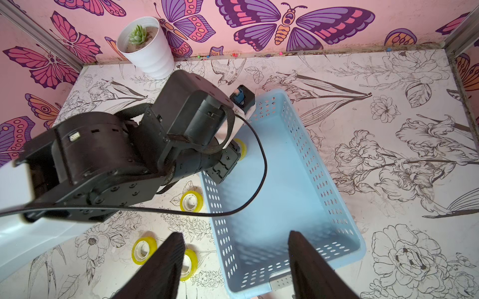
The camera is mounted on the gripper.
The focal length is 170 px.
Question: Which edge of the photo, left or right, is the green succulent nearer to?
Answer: Left

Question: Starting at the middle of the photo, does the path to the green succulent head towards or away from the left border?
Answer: Towards

